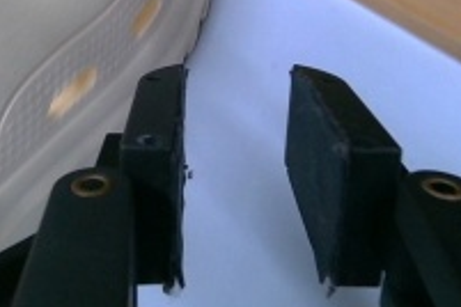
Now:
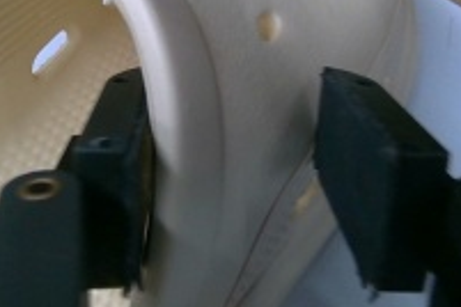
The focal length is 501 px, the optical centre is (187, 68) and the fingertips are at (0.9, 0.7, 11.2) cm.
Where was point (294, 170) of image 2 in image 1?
[38, 71]
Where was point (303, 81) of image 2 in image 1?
out of view
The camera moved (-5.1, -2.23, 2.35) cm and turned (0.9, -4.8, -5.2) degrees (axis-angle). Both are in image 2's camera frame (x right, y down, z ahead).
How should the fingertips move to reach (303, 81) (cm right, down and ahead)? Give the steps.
Match in image 1: out of view, so can't triangulate
Estimated depth ~ 9.3 cm
Right of the camera = (x - centre x) * depth / focal length = (303 - 187) * 9.3 / 501 = 2.2 cm
Down from the camera = (y - centre y) * depth / focal length = (81 - 68) * 9.3 / 501 = 0.2 cm
Offset = (right, down, depth) - fingertips = (2.2, 0.2, 9.3) - (0.9, 0.7, 11.2) = (1.3, -0.5, -1.9) cm
Would the fingertips close on that exact spot? yes
